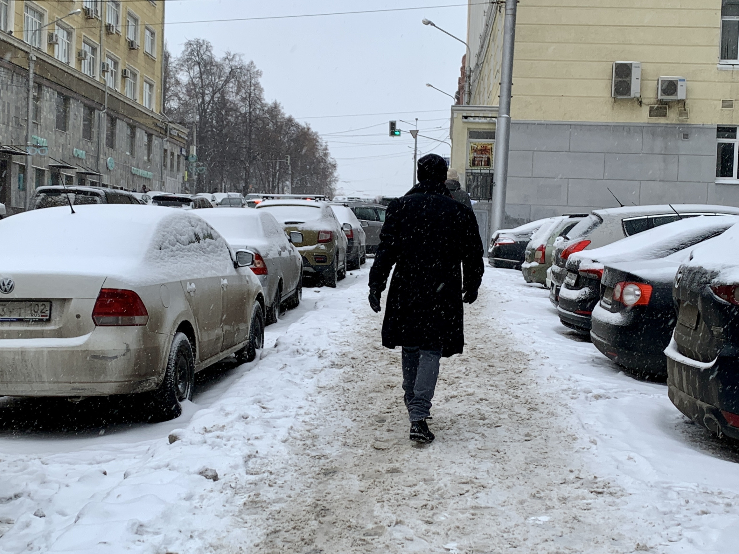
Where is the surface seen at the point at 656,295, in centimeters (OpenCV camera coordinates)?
(226, 15, 703)

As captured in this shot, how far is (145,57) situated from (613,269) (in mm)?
52052

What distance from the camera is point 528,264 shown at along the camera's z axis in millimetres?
15064

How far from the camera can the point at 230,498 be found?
424 cm

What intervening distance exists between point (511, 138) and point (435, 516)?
22.3 meters

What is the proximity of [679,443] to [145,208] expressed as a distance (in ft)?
13.6

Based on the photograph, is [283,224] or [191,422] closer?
[191,422]

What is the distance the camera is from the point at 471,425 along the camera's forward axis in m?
5.85

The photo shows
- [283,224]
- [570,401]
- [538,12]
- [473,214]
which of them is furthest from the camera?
[538,12]

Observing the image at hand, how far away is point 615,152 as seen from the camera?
25.1 m

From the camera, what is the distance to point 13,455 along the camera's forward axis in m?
5.13

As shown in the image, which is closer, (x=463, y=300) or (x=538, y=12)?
(x=463, y=300)

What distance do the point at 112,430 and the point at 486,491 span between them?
8.92ft

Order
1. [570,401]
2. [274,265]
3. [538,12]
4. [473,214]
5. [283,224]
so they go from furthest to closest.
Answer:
[538,12], [283,224], [274,265], [570,401], [473,214]

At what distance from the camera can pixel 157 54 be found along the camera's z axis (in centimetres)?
5737

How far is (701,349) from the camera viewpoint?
16.5 ft

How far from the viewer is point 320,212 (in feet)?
49.0

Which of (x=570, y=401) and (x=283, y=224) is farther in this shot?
(x=283, y=224)

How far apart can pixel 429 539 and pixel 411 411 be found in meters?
1.57

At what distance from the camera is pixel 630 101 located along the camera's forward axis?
25072 millimetres

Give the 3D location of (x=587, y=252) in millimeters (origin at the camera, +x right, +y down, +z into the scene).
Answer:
(2235, -251, 9120)

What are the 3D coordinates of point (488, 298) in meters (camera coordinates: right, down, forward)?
(1.85, 0.34, 13.81)

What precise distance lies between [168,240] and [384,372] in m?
2.35
